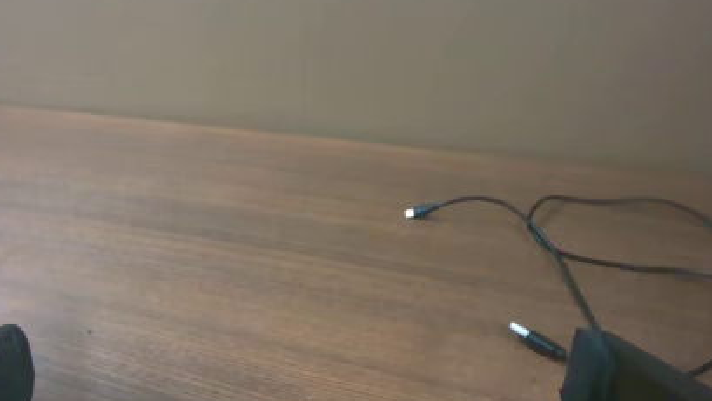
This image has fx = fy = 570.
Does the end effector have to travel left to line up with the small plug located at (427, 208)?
no

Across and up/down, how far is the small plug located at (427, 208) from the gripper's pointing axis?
right by 4 in, down by 7 in

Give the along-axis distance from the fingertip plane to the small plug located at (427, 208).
14 in

